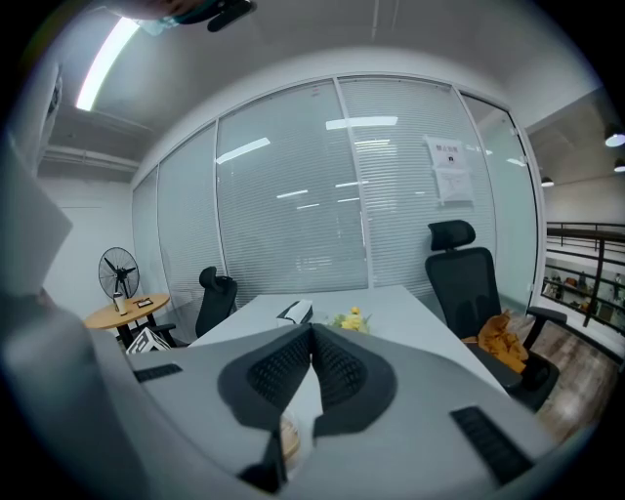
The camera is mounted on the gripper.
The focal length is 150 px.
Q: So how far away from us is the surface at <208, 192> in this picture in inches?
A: 41.7
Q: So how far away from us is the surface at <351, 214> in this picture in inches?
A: 35.0
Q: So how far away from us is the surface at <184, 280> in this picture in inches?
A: 48.3
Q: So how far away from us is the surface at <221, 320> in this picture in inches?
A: 32.7
